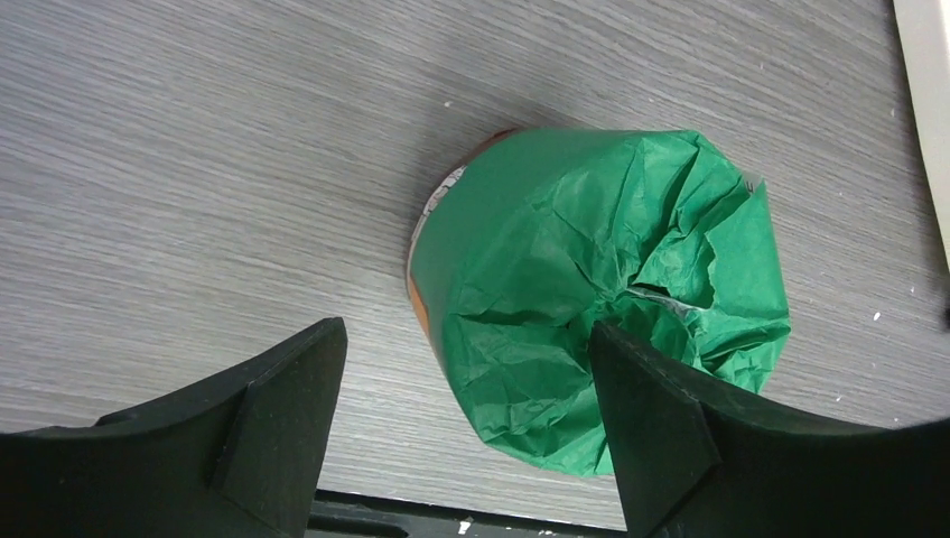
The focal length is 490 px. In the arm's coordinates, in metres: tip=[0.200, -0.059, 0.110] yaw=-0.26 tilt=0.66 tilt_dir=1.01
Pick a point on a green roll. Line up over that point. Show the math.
Green roll: at (592, 226)
Going straight down, the gripper lands at: (464, 329)
Offset right in the image: about 0.034 m
Offset up in the image: about 0.033 m
Image right, in the arm's axes = (cos(yaw), sin(yaw)) = (cos(-0.26), sin(-0.26)) = (0.966, -0.257)
Image up, in the arm's axes = (-sin(yaw), cos(yaw)) = (0.257, 0.966)
Move = offset right * image right + offset up * image up = 0.034 * (0.966, -0.257) + 0.033 * (0.257, 0.966) = (0.041, 0.023) m
Target = tip + move = (0.200, -0.059) + (0.041, 0.023) = (0.241, -0.036) m
Length of the move = sqrt(0.041^2 + 0.023^2) = 0.047 m
Lined up to begin with (within 0.02 m)? 0.047 >= 0.02, so no
